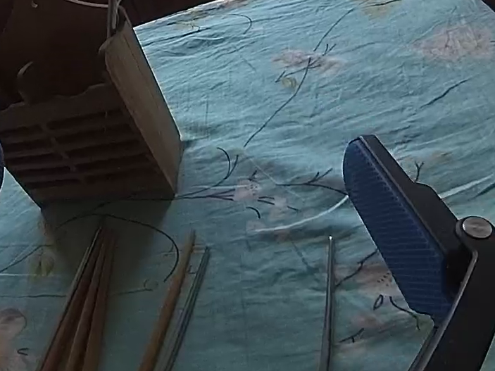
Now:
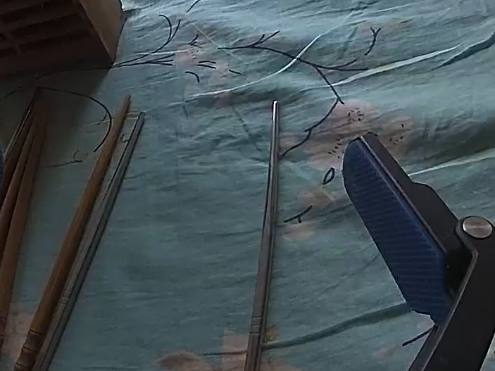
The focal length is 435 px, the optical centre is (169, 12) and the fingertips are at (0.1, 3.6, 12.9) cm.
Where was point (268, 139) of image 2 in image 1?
[325, 271]
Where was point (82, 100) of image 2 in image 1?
[148, 231]
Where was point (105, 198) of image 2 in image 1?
[177, 324]
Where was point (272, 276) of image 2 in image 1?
out of view
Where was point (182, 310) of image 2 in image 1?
out of view
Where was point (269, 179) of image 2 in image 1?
[326, 306]
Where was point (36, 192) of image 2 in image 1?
[109, 316]
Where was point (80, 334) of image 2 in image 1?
out of view
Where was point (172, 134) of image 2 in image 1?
[237, 267]
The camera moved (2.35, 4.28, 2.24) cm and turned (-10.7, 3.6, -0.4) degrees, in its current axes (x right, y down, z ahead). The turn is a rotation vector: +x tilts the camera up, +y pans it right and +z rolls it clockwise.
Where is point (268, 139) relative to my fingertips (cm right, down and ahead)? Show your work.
Same point in image 1: (325, 271)
Lens distortion: too large to triangulate
Estimated depth ≈ 20.7 cm
Right of the camera ≈ 5.0 cm
Down from the camera ≈ 6.4 cm
From the fingertips = (right, down, depth) - fingertips = (5.0, 6.4, 20.7) - (0.1, 3.6, 12.9) = (4.9, 2.8, 7.8) cm
Would closing now pinch that exact spot? no
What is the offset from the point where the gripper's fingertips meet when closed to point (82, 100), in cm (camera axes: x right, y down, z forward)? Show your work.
Same point in image 1: (148, 231)
Lens distortion: significant, but it mostly cancels in the depth
With the camera's turn undone = (148, 231) rotated by (10.7, -3.6, 0.4) degrees = (122, 137)
Shift in x = 122 - 82 = 40 px
Pixels from centre = 122 - 169 = -47 px
Depth = (focal length × move right - pixels from centre × move ahead) / shift = (435 × 2.35 - (-47) × 2.24) / 40 = (1022.25 - (-105.28)) / 40 = 1127.53 / 40 = 28.2 cm
Right of the camera ≈ -5.8 cm
Down from the camera ≈ 5.8 cm
From the fingertips = (right, down, depth) - fingertips = (-5.8, 5.8, 28.2) - (0.1, 3.6, 12.9) = (-5.9, 2.2, 15.3) cm
Would closing now pinch that exact spot? no
